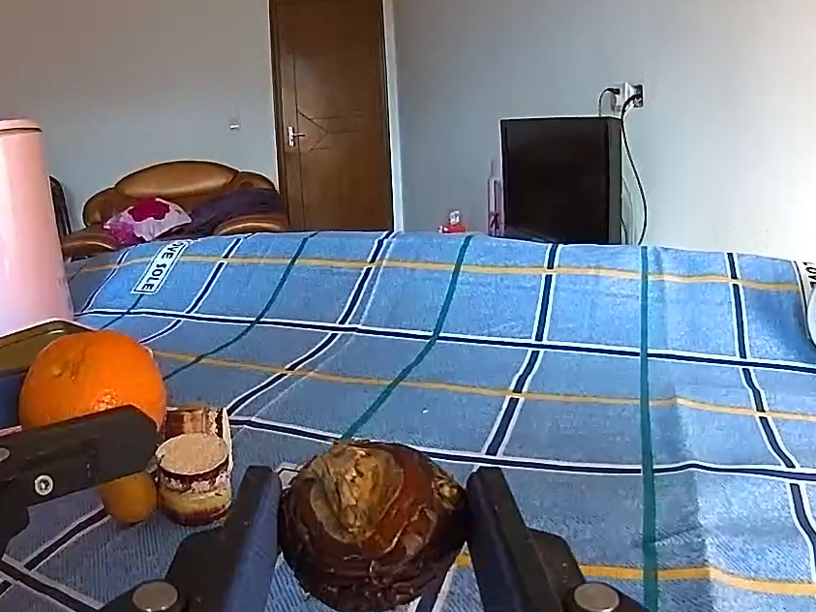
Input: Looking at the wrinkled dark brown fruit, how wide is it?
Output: 0.034 m
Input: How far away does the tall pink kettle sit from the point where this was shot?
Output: 0.484 m
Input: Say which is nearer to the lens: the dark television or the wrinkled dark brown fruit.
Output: the wrinkled dark brown fruit
